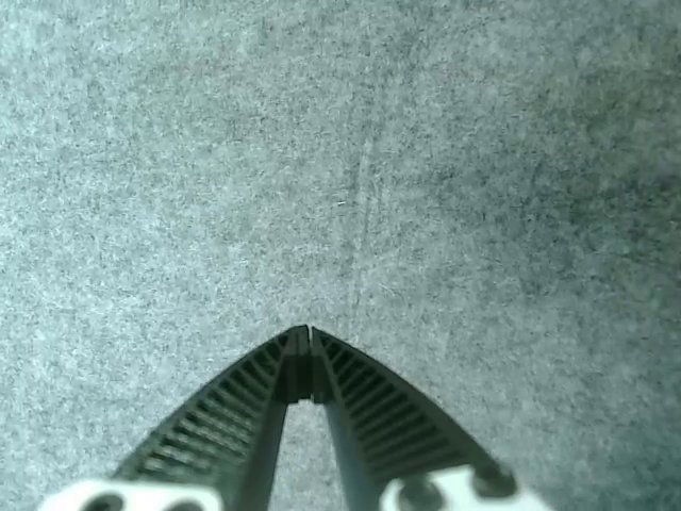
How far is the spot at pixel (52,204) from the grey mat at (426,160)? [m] 0.211 m
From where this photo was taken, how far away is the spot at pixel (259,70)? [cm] 24.5 cm
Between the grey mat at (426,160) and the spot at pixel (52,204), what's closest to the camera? the grey mat at (426,160)
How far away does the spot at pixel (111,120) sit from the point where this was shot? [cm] 26.6 cm
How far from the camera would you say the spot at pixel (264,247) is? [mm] 248 mm
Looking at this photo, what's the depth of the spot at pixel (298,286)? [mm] 244 mm
